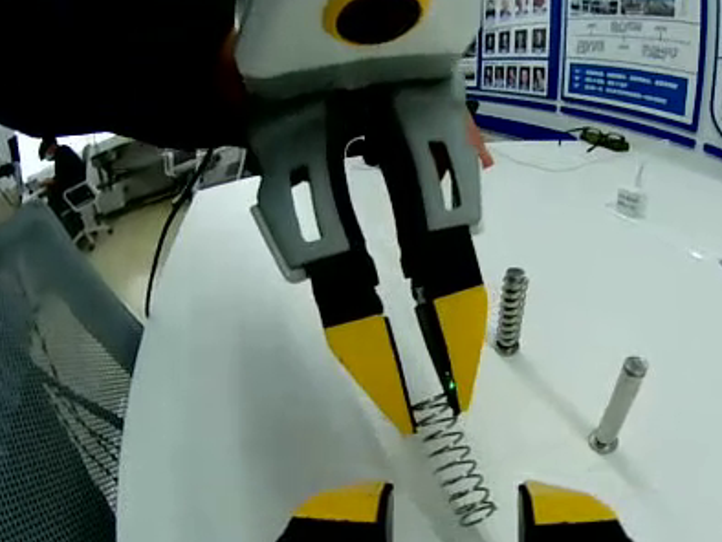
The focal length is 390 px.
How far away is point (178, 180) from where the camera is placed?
363.7cm

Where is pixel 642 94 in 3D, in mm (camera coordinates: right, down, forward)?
(1630, -1164, 1740)

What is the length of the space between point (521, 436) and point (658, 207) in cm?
49.8

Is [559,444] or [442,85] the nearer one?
[442,85]

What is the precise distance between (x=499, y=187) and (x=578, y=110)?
2464 mm

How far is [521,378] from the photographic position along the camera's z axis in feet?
0.69

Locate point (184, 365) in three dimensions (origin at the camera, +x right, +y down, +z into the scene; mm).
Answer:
(-134, 65, 261)

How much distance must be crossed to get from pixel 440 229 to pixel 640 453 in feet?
0.52

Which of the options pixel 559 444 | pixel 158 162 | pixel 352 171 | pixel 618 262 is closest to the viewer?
pixel 559 444

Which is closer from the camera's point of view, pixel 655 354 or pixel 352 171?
pixel 655 354

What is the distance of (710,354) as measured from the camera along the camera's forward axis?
19.1 centimetres

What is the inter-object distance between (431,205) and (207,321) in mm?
243

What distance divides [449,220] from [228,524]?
170 mm

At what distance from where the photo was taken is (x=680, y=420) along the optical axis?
0.503 feet

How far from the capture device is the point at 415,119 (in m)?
0.13

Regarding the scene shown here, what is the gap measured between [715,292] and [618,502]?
10.74 inches

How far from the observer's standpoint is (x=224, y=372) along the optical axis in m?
0.25

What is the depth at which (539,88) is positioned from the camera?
8.741ft

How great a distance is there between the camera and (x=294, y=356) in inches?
10.13

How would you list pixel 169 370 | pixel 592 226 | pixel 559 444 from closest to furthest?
pixel 559 444, pixel 169 370, pixel 592 226

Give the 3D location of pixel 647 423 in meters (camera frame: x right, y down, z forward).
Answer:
(0.156, 0.085, 0.159)

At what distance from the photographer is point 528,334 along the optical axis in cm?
24.7

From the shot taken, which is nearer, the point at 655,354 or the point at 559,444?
the point at 559,444
